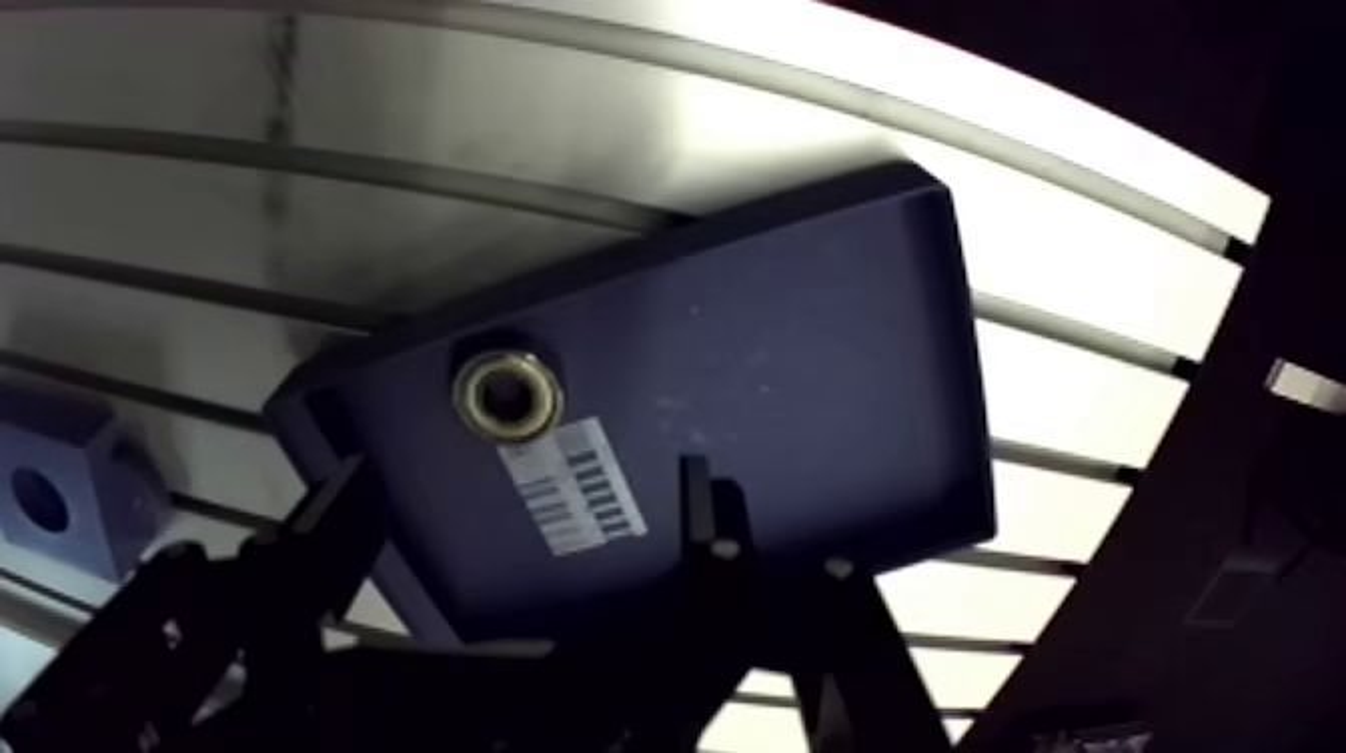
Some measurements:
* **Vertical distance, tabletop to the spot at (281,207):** 0 centimeters
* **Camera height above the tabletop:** 21 centimeters
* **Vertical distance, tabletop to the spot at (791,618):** 13 centimeters
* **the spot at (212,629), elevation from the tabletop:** 13 centimeters
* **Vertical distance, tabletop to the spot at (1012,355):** 0 centimeters
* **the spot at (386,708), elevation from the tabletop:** 16 centimeters
